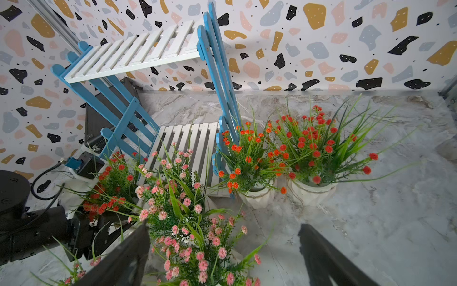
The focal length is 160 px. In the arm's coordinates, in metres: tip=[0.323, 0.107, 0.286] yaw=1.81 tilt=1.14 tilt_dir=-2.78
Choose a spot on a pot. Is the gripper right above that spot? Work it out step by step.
Pot: at (257, 199)
Going straight down, the gripper lands at: (253, 255)
Error right in the picture ~ 0.007 m
Error up in the picture ~ 0.090 m
Picture right, in the arm's axes = (cos(yaw), sin(yaw)) = (cos(1.81), sin(1.81)) = (-0.237, 0.972)
Picture up, in the arm's axes = (-sin(yaw), cos(yaw)) = (-0.972, -0.237)
Move = error right * picture right + error up * picture up = 0.007 * (-0.237, 0.972) + 0.090 * (-0.972, -0.237) = (-0.089, -0.015) m
Goal = tip + move = (0.323, 0.107) + (-0.089, -0.015) = (0.234, 0.092) m
Distance to move = sqrt((-0.089)**2 + (-0.015)**2) = 0.090 m
Lined up (within 0.02 m)? 0.090 >= 0.02, so no
